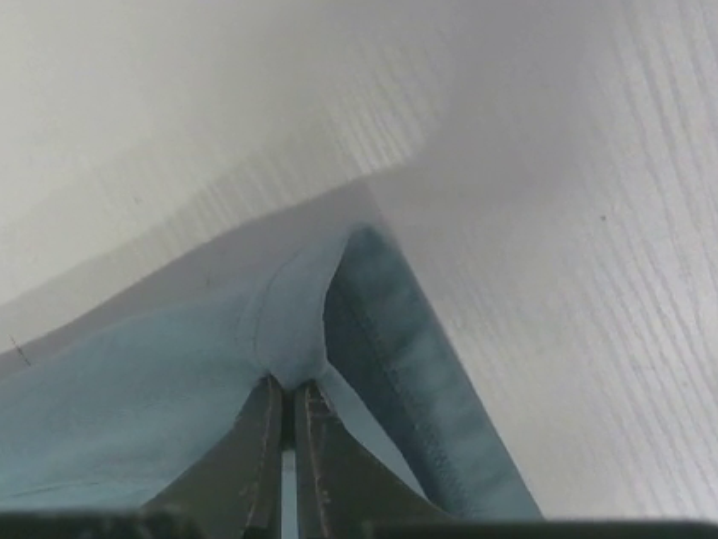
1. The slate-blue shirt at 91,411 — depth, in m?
approx. 0.23 meters
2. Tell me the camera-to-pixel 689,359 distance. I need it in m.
approx. 0.18 meters
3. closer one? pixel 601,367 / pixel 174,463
pixel 601,367
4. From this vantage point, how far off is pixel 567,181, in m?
approx. 0.17 meters
